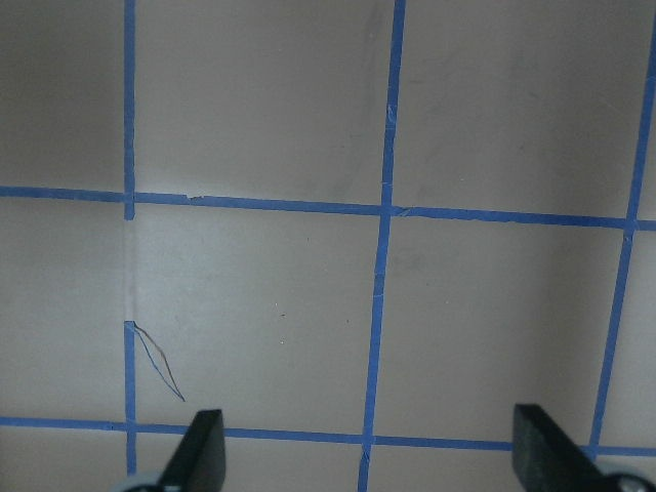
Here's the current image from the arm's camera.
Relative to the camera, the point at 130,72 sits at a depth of 0.437 m.
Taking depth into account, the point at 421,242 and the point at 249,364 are 0.213 m apart.
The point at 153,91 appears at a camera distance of 0.440 m.
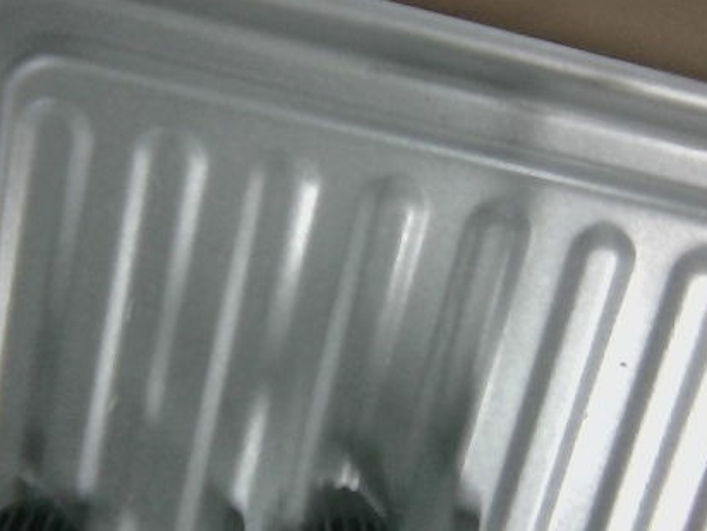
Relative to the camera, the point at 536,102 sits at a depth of 0.147 m.
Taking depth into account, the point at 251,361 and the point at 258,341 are 0.004 m apart.
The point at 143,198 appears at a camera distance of 0.143 m.
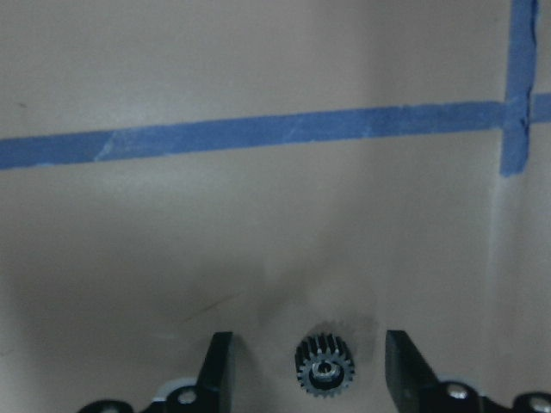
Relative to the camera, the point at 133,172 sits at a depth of 0.136 m.
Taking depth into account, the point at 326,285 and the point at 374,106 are 0.067 m apart.
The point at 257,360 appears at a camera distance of 0.157 m.
